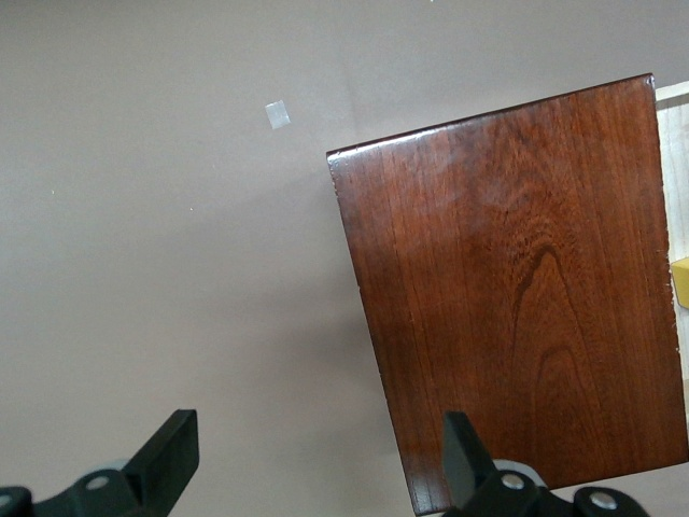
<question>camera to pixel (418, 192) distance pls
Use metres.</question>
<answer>Its depth is about 0.332 m.</answer>
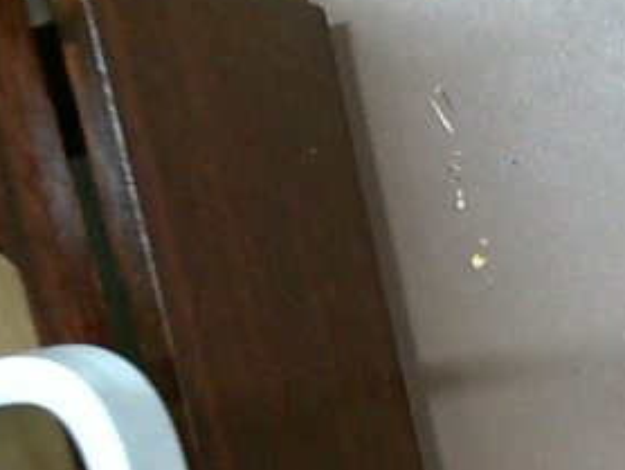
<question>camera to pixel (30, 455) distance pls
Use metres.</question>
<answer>Its depth is about 0.155 m.</answer>
